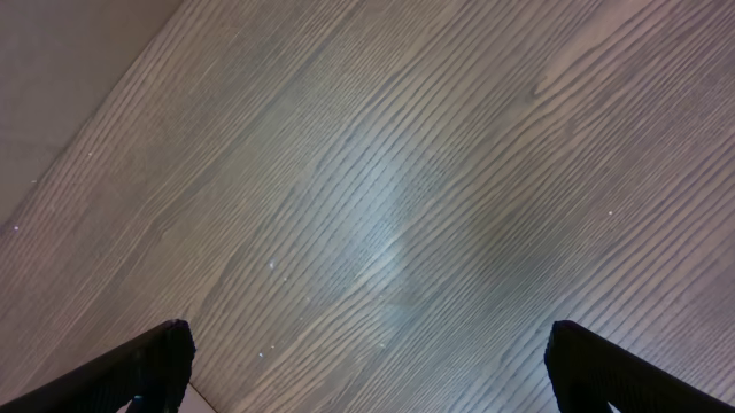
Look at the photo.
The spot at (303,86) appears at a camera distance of 418 millimeters.
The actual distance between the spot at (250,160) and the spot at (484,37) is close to 287 millimeters.
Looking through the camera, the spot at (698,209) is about 357 millimeters away.
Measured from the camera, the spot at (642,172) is 364 millimeters away.
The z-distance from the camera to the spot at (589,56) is 372 millimeters.
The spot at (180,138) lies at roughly 442 millimeters from the camera.
